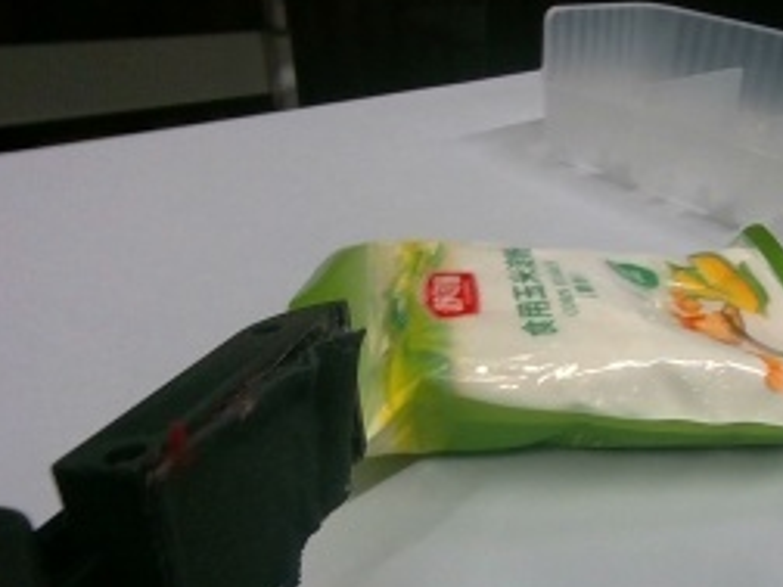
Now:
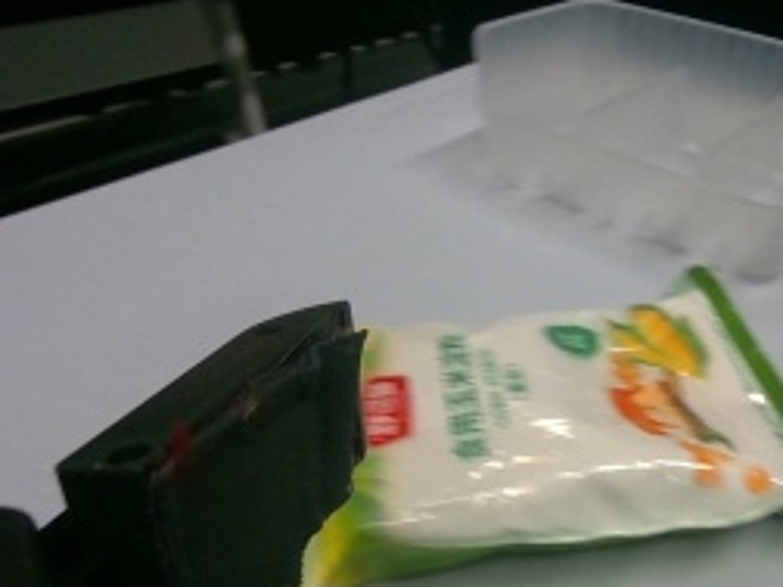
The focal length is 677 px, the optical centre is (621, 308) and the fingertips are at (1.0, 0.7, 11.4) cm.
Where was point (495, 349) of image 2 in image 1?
[560, 262]
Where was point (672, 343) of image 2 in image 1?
[733, 283]
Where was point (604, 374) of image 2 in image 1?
[666, 302]
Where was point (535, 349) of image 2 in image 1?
[599, 270]
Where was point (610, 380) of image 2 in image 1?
[672, 307]
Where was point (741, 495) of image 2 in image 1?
out of view
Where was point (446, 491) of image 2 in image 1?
[515, 359]
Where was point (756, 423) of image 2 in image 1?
out of view
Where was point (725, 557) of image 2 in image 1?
out of view
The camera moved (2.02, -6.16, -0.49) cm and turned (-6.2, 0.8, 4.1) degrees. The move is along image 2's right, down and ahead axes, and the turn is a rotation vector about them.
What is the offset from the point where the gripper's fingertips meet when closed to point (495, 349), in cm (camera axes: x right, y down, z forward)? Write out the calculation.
Same point in image 1: (560, 262)
Lens distortion: small
Without the rotation = (560, 262) rotated by (6.2, -0.8, -4.1) degrees = (544, 192)
Parallax in y = 192 - 349 = -157 px
Pixels from centre = 192 - 308 = -116 px
Depth = (focal length * move down - pixels from centre * move ahead) / parallax = (677 * (-6.16) - (-116) * (-0.49)) / (-157) = (-4170.32 - 56.84) / (-157) = -4227.16 / (-157) = 26.9 cm
Right of the camera = (x - centre x) * depth / focal length = (495 - 621) * 26.9 / 677 = -5.0 cm
Down from the camera = (y - centre y) * depth / focal length = (349 - 308) * 26.9 / 677 = 1.6 cm
From the fingertips = (right, down, depth) - fingertips = (-5.0, 1.6, 26.9) - (1.0, 0.7, 11.4) = (-6.0, 0.9, 15.5) cm
Is that point where the fingertips would close? no
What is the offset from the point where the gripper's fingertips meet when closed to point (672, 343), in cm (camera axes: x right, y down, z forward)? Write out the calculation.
Same point in image 1: (733, 283)
Lens distortion: small
Without the rotation = (733, 283) rotated by (6.2, -0.8, -4.1) degrees = (720, 202)
Parallax in y = 202 - 343 = -141 px
Pixels from centre = 202 - 308 = -106 px
Depth = (focal length * move down - pixels from centre * move ahead) / parallax = (677 * (-6.16) - (-106) * (-0.49)) / (-141) = (-4170.32 - 51.94) / (-141) = -4222.26 / (-141) = 29.9 cm
Right of the camera = (x - centre x) * depth / focal length = (672 - 621) * 29.9 / 677 = 2.3 cm
Down from the camera = (y - centre y) * depth / focal length = (343 - 308) * 29.9 / 677 = 1.5 cm
From the fingertips = (right, down, depth) - fingertips = (2.3, 1.5, 29.9) - (1.0, 0.7, 11.4) = (1.3, 0.8, 18.5) cm
Is that point where the fingertips would close? no
